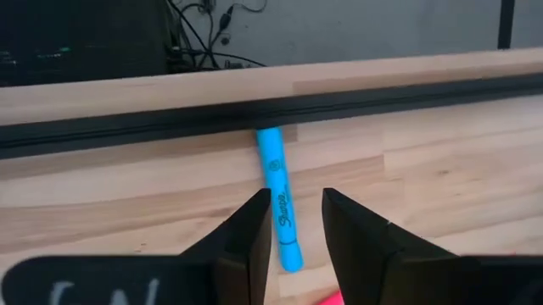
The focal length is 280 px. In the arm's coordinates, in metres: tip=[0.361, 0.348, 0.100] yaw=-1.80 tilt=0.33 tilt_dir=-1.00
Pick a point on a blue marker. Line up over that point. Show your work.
Blue marker: pixel (268, 135)
Where the gripper would land: (255, 164)
Offset right in the picture ≈ 0.007 m
Offset up in the picture ≈ 0.022 m
Picture right, in the arm's axes = (cos(yaw), sin(yaw)) = (cos(-1.80), sin(-1.80)) = (-0.227, -0.974)
Picture up, in the arm's axes = (-sin(yaw), cos(yaw)) = (0.974, -0.227)
Move = offset right × picture right + offset up × picture up = 0.007 × (-0.227, -0.974) + 0.022 × (0.974, -0.227) = (0.020, -0.012) m
Goal = tip + move = (0.361, 0.348) + (0.020, -0.012) = (0.381, 0.336) m
Distance to move = √(0.020² + (-0.012)²) = 0.023 m
Already lined up (within 0.02 m)? 0.023 ≥ 0.02, so no
